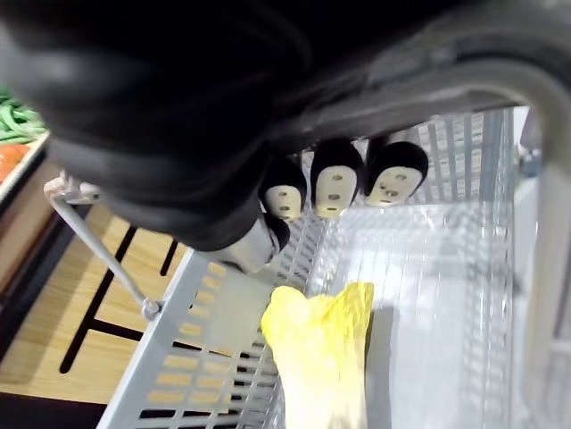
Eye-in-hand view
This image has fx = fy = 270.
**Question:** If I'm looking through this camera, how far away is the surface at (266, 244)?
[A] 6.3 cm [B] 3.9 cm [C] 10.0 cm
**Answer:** [C]

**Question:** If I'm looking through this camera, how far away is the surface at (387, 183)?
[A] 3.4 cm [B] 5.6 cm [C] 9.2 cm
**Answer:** [C]

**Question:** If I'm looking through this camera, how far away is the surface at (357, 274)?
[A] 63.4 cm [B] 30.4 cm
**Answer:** [B]

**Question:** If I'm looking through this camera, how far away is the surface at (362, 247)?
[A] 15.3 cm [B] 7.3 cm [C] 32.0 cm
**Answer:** [C]

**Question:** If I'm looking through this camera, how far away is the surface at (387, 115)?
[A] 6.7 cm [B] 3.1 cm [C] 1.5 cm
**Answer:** [A]

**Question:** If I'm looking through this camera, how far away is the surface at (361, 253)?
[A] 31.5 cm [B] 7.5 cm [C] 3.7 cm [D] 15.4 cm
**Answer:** [A]

